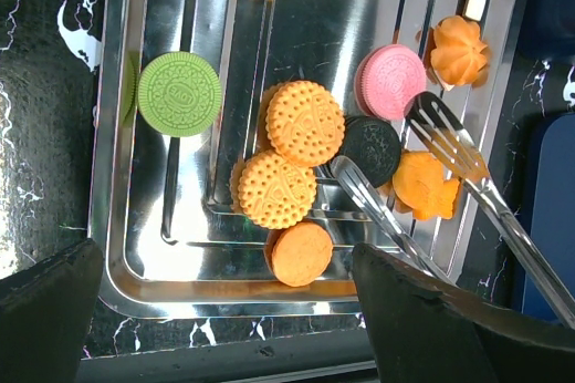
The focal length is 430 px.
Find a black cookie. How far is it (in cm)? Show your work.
Pixel: (372, 143)
Edges: (356, 163), (390, 125)
Span in the image = sqrt((390 - 356)^2 + (163 - 125)^2) = 51 px
Physical span: about 3.2 cm
Depth = focal length * physical span / span in the image = 430 * 3.2 / 51 = 27.0 cm
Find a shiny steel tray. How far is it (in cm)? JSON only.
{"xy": [183, 256], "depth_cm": 25.5}
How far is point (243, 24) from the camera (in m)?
0.236
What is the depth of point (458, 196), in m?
0.300
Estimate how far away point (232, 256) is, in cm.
26.5
